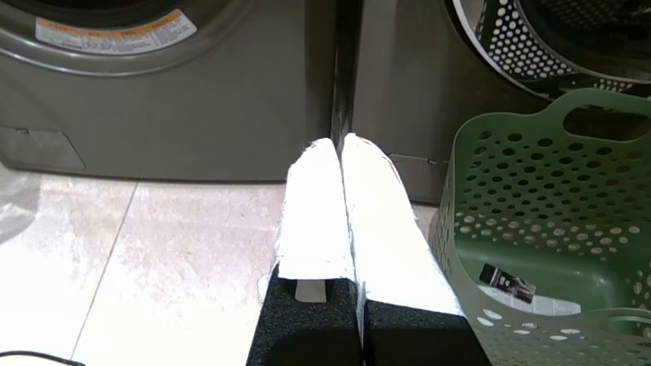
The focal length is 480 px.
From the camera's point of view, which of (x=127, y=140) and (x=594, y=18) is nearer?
(x=594, y=18)

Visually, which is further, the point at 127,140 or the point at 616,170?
the point at 127,140

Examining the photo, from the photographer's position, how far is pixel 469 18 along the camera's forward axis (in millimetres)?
554

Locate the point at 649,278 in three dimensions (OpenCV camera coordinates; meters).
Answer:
(0.492, 0.146, 0.751)

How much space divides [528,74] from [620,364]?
0.355 metres

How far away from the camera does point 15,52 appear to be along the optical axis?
2.153ft

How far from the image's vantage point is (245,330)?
0.757 m

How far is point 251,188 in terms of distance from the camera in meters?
0.910

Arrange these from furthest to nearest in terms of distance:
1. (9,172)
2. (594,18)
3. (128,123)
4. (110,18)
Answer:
(9,172) → (128,123) → (110,18) → (594,18)

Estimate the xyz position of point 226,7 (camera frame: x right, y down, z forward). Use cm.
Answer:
(-13.1, -23.1, 61.5)

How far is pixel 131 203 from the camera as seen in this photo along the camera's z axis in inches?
34.75

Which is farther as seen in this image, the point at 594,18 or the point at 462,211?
the point at 462,211

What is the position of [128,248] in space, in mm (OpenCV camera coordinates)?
(-352, 116, 830)

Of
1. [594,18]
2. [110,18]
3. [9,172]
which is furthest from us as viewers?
[9,172]

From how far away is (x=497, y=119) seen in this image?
633mm

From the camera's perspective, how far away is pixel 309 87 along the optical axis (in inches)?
27.97

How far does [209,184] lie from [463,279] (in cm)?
55.3

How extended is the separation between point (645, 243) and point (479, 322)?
380mm

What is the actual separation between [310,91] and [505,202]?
348mm

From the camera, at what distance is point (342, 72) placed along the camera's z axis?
2.440 feet

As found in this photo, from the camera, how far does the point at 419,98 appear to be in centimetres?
67.7

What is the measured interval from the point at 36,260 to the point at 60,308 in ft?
0.356

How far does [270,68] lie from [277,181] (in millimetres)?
291
